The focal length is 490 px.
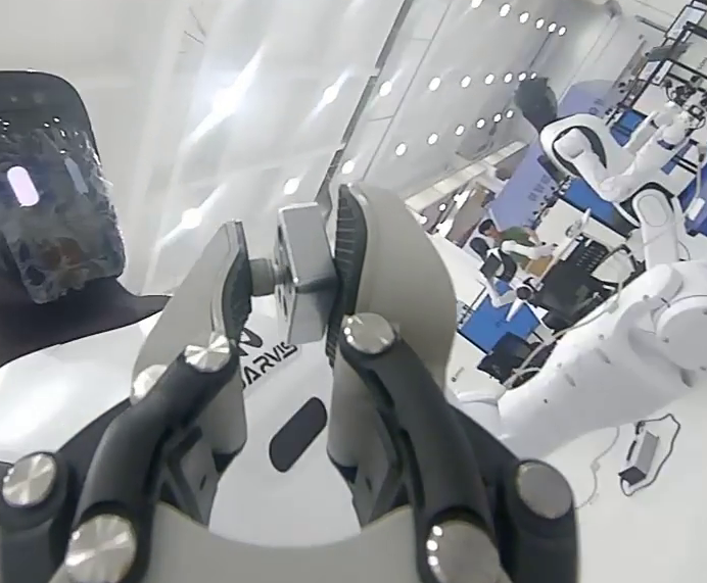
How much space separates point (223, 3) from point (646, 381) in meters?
4.450

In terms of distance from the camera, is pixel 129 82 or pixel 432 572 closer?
pixel 432 572

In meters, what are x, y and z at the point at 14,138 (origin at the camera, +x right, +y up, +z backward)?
(-0.283, 0.129, -0.365)

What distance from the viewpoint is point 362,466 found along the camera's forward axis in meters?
0.095

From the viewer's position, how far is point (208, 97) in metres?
4.416

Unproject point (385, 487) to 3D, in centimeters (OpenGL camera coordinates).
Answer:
(0.6, -3.0, -8.4)

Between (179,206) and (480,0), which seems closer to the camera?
(179,206)

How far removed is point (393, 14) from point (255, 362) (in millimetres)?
6475

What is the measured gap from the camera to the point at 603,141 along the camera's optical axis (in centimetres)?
207.6

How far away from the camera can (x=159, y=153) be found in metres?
4.406

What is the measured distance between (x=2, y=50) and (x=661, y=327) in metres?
3.997

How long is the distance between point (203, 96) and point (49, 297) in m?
4.522

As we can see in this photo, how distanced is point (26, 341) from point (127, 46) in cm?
405.9

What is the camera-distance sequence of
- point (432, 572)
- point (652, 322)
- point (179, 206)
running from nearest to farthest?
point (432, 572)
point (652, 322)
point (179, 206)

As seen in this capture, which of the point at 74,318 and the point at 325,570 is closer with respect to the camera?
the point at 325,570

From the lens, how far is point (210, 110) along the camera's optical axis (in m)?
4.528

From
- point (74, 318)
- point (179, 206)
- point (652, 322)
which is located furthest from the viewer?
point (179, 206)

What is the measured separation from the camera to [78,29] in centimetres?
319.8

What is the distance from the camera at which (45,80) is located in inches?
15.72

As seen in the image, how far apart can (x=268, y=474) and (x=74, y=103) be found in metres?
0.378

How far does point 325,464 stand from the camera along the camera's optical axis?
0.367 m

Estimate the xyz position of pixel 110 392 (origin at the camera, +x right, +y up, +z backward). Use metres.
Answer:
(-0.156, -0.068, -0.316)

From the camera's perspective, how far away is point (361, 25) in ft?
17.807
